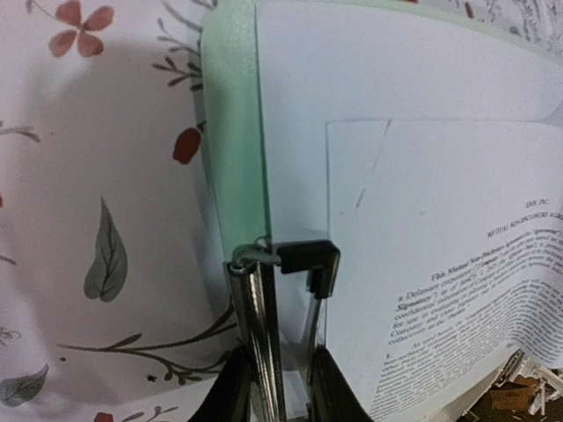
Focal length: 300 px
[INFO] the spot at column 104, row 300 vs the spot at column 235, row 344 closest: spot at column 104, row 300
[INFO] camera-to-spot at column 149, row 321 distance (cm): 7
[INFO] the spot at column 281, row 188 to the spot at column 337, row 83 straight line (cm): 3
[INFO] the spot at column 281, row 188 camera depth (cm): 7
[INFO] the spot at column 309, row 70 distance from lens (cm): 6
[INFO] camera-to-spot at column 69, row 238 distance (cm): 6
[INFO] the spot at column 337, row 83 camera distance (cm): 7
